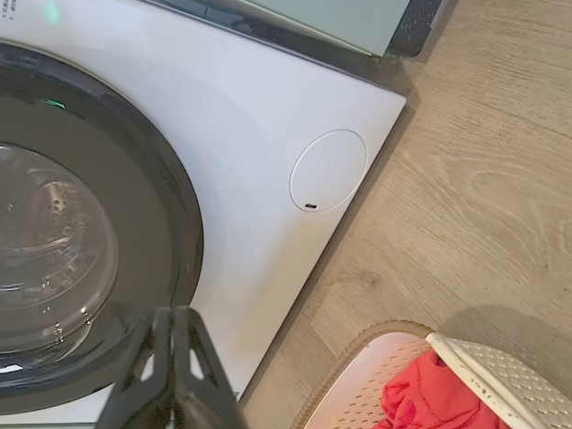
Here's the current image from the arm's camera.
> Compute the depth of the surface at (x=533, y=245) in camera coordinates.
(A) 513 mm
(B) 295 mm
(A)
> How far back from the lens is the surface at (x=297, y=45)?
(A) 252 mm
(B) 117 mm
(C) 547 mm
(C)
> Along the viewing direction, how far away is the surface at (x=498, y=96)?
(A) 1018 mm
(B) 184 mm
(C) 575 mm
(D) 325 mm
(C)
